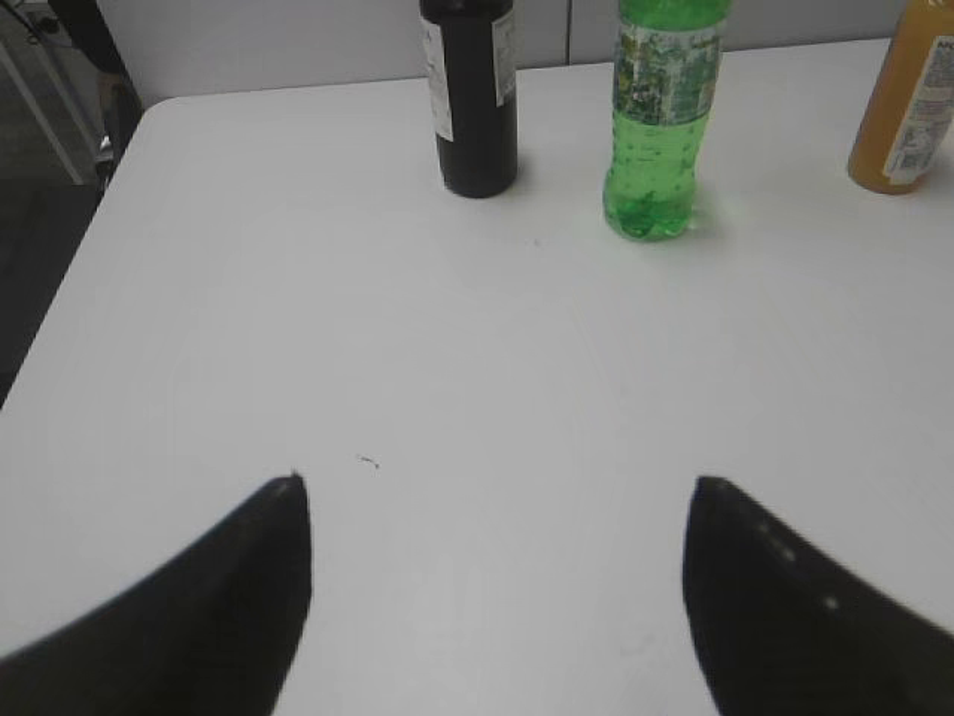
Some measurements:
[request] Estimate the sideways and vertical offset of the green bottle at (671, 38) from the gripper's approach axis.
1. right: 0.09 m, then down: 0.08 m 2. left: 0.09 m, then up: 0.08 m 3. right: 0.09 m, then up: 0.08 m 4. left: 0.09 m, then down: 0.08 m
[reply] 3. right: 0.09 m, then up: 0.08 m
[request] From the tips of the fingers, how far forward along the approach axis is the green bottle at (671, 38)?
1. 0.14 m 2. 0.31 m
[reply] 2. 0.31 m
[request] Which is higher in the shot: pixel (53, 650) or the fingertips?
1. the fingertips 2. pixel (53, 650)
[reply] 1. the fingertips
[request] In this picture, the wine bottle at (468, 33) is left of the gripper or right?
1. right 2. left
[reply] 2. left
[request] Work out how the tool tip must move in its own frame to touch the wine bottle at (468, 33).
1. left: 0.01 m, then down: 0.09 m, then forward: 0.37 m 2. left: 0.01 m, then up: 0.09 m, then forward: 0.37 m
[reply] 2. left: 0.01 m, then up: 0.09 m, then forward: 0.37 m
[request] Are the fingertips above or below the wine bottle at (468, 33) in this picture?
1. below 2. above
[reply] 1. below
